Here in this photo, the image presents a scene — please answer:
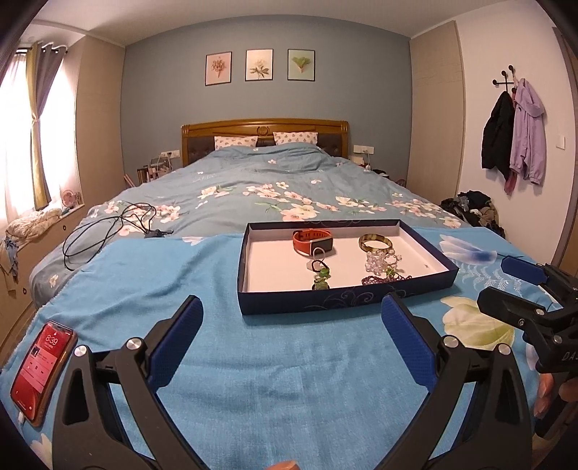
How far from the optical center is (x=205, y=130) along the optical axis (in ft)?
6.774

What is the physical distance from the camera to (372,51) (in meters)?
1.820

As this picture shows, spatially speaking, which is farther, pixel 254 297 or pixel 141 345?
pixel 254 297

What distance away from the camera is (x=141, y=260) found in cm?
30.9

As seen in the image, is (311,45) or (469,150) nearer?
(469,150)

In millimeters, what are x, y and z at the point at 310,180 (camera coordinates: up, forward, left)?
(305, 1277, -108)

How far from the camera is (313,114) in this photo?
2155mm

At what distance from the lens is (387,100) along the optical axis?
6.890ft

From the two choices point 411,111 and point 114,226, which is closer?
point 114,226

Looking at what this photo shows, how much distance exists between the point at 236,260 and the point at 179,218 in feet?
1.716

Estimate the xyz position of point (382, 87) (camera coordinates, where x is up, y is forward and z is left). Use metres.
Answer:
(1.693, 2.030, -1.056)

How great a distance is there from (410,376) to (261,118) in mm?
2438

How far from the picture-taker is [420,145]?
2.140 metres

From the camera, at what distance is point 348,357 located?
18.0 centimetres

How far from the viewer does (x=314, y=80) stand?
1987 mm

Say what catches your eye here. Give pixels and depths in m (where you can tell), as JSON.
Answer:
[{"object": "red phone", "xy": [41, 365]}, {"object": "blue blanket", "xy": [274, 365], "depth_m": 0.172}]

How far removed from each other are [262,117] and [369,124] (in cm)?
119.6

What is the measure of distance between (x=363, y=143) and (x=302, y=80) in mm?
988
